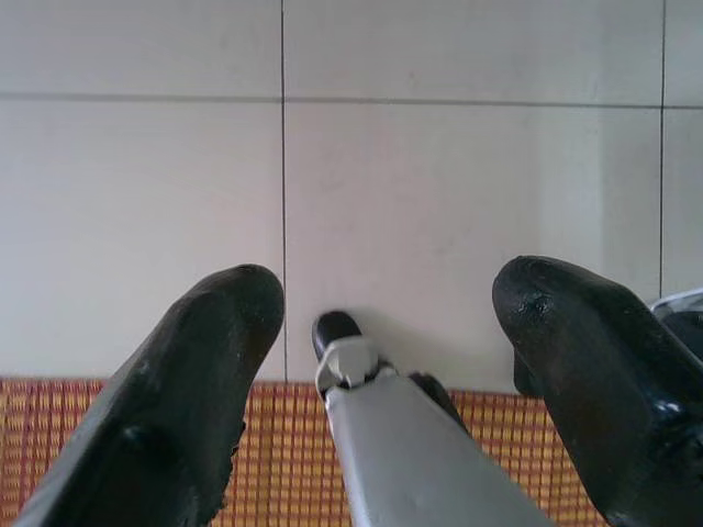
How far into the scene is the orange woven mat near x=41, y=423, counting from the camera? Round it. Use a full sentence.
From where the picture was taken, the orange woven mat near x=41, y=423 is about 64 cm away.
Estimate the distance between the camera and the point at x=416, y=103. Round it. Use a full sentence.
The picture puts the point at x=416, y=103 at a depth of 66 cm.
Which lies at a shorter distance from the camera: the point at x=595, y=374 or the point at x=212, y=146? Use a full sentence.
For the point at x=595, y=374 versus the point at x=212, y=146, closer to the camera is the point at x=595, y=374.
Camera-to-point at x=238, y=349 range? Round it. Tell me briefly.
The point at x=238, y=349 is at a depth of 8 cm.
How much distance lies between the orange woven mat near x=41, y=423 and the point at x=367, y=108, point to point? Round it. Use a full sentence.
The real-world distance between the orange woven mat near x=41, y=423 and the point at x=367, y=108 is approximately 66 cm.
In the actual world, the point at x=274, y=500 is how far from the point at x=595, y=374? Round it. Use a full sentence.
Measured in 3D, the distance from the point at x=274, y=500 to the point at x=595, y=374 is 71 cm.
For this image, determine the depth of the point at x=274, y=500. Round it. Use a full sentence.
The camera sees the point at x=274, y=500 at a depth of 66 cm.
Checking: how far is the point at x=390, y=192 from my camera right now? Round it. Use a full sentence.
Relative to the camera, the point at x=390, y=192 sits at a depth of 66 cm.
